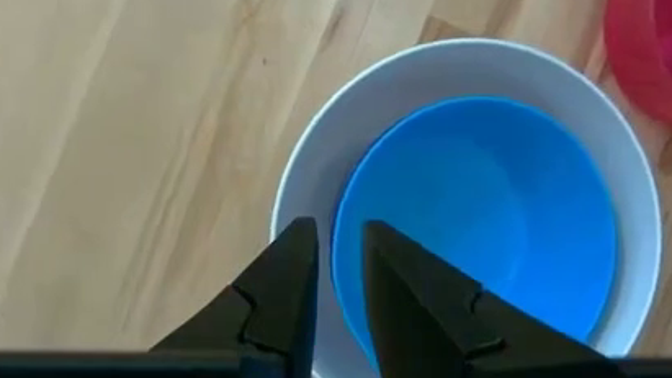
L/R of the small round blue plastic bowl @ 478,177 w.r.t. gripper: right
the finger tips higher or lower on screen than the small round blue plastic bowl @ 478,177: lower
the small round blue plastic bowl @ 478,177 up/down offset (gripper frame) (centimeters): down: 4
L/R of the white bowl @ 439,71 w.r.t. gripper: right
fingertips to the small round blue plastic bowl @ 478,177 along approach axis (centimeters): 14
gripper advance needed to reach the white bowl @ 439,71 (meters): 0.11
